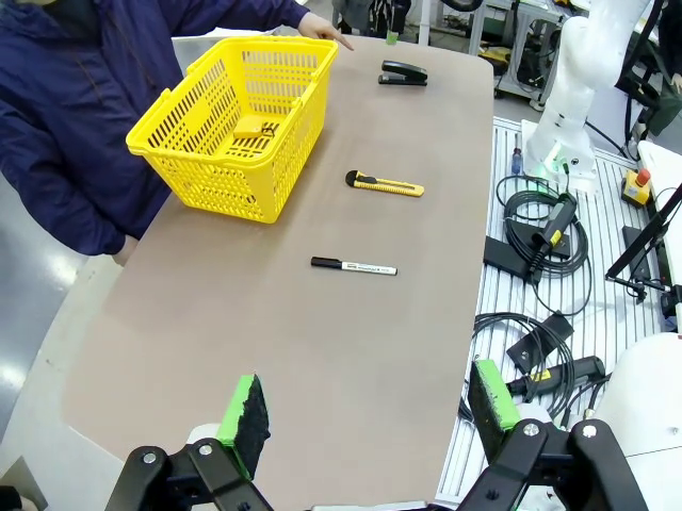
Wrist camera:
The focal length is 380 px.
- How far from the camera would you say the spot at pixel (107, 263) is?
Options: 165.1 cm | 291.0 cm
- 165.1 cm
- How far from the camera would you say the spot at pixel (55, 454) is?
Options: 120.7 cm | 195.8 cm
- 120.7 cm
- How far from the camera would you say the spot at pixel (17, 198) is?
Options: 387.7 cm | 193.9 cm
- 193.9 cm
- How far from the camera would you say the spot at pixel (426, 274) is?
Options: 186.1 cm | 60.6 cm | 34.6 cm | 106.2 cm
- 60.6 cm
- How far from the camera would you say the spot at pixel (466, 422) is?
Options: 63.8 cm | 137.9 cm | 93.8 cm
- 63.8 cm
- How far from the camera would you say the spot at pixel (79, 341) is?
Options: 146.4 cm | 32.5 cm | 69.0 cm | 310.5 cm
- 146.4 cm
